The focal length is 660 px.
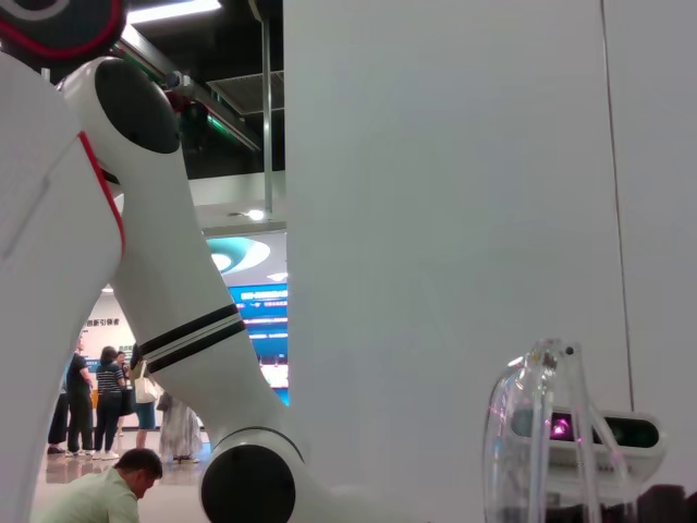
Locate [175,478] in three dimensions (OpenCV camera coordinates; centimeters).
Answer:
(-123.6, 147.8, 457.5)

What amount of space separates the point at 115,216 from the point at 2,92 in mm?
100

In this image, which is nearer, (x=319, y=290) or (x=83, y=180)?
(x=83, y=180)

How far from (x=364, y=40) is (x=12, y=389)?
631 millimetres

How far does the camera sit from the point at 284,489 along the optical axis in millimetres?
390

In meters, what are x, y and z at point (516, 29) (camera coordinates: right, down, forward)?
(0.179, -0.260, 0.738)

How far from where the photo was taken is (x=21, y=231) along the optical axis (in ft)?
0.921

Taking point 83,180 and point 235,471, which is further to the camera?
point 235,471

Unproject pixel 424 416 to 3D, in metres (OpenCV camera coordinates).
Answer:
(0.076, 0.168, 0.729)

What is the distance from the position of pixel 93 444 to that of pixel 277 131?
2.649 m

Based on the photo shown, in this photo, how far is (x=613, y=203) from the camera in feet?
2.258

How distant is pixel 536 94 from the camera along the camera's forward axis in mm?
724

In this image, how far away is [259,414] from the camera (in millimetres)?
439

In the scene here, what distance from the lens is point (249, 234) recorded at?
4418 millimetres

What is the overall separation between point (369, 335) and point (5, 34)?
1.834 ft

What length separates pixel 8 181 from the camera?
0.272m

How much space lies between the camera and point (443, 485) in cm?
71.7

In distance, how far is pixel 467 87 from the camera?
74.8 cm

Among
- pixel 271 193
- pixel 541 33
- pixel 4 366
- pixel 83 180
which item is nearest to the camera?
pixel 4 366

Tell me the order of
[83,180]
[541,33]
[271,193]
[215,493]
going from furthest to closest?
1. [271,193]
2. [541,33]
3. [215,493]
4. [83,180]

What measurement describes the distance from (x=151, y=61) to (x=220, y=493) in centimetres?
430.6

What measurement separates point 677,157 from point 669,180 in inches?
0.97

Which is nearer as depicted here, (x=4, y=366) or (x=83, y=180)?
(x=4, y=366)
